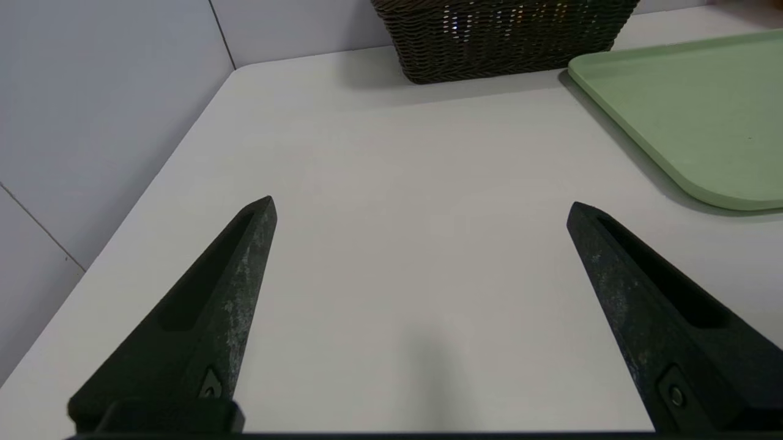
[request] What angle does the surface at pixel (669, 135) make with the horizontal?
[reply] 0 deg
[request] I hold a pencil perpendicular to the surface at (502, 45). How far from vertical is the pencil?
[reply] 73 deg
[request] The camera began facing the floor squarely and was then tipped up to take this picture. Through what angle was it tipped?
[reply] 49 deg
